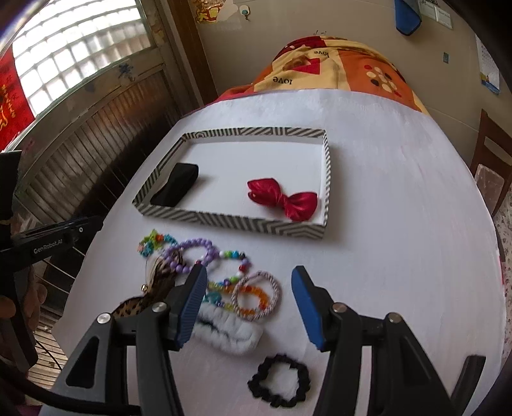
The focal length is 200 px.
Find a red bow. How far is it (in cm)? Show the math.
Pixel: (265, 192)
Opposite edges: (249, 188), (315, 210)
Span in pixels = √((315 - 249)² + (210 - 188)²) = 70 px
True span ≈ 10.3 cm
Depth = focal length × true span / span in pixels = 200 × 10.3 / 70 = 29.4 cm
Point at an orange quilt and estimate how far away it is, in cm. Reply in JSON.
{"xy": [342, 64], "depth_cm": 41.8}
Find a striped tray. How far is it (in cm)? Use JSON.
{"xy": [280, 227], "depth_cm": 24.3}
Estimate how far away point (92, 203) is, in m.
0.409
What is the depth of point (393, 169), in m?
0.290
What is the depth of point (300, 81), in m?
0.417
